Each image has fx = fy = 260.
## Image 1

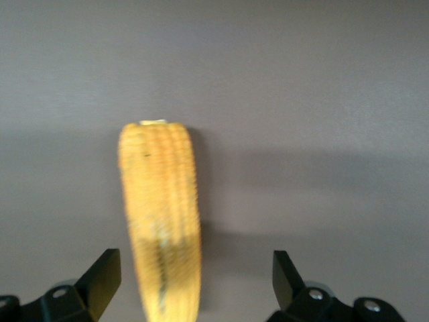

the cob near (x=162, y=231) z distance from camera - 15.4 centimeters.
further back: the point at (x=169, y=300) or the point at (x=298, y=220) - The point at (x=298, y=220).
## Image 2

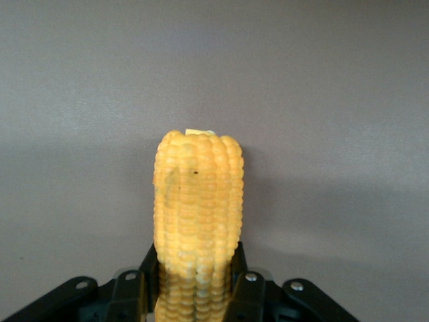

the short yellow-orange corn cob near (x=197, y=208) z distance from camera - 12.6 centimeters.
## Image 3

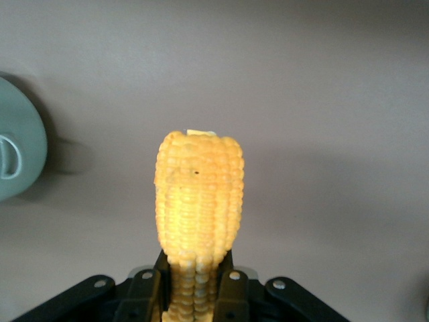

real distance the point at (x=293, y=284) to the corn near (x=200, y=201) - 5.3 centimeters.
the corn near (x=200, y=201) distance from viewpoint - 11.9 centimeters.
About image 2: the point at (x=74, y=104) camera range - 16.9 centimeters.
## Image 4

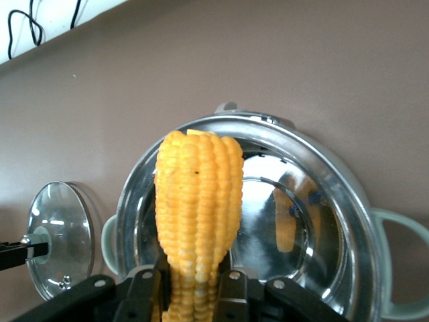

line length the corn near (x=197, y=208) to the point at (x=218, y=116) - 7.7 centimeters.
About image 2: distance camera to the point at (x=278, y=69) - 16.3 centimeters.
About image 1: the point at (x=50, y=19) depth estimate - 19.3 centimeters.
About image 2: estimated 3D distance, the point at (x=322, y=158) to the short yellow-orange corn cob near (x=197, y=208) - 8.8 centimeters.
